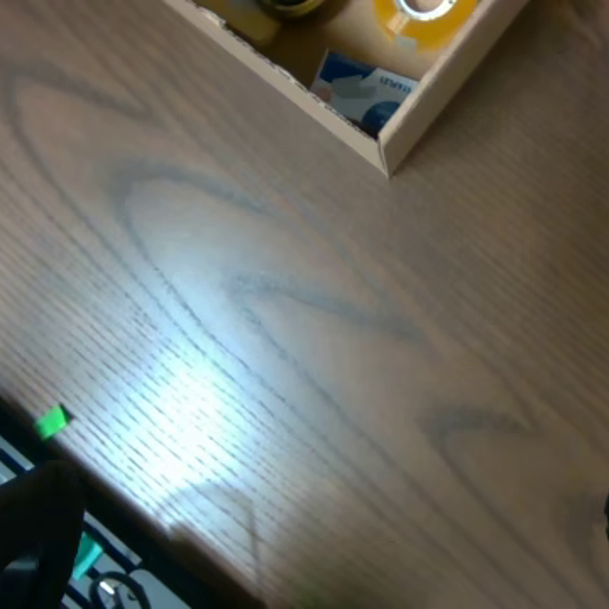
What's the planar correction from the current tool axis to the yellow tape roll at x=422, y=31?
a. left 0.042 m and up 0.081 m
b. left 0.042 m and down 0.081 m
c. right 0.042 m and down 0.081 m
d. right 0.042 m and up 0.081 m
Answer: d
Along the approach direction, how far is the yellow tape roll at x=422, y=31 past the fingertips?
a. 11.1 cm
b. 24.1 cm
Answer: b
